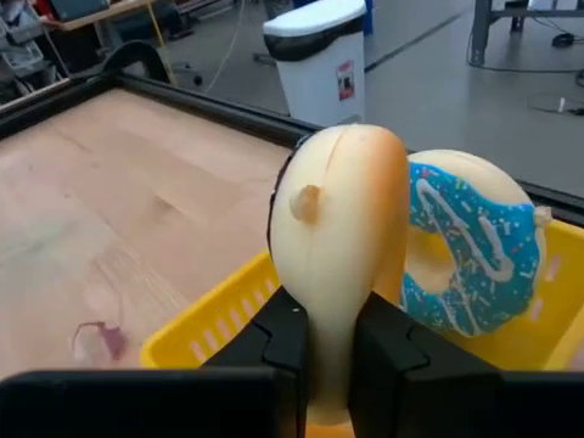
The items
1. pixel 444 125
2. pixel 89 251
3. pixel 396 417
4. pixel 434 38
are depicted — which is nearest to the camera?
pixel 396 417

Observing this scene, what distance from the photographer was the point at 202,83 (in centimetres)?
307.8

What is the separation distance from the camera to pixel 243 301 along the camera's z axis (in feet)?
0.58

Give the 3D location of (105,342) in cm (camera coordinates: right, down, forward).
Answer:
(-11.2, 7.4, 23.1)

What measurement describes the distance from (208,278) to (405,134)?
1865 mm

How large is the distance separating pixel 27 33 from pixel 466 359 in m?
2.27

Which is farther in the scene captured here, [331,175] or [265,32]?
[265,32]

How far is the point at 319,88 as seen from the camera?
171.2 cm

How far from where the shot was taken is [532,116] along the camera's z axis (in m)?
1.85

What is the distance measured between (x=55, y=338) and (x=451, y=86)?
94.57 inches

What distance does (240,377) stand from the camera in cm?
3.5

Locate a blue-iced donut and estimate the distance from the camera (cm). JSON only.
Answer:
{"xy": [467, 257], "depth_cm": 15.5}

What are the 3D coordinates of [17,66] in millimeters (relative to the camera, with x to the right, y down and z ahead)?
(-1287, -716, 1793)

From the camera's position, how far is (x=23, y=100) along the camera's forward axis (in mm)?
594

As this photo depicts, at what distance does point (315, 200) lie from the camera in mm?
85

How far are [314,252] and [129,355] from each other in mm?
182

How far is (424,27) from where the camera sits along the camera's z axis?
308.7cm

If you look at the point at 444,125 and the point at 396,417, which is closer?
the point at 396,417
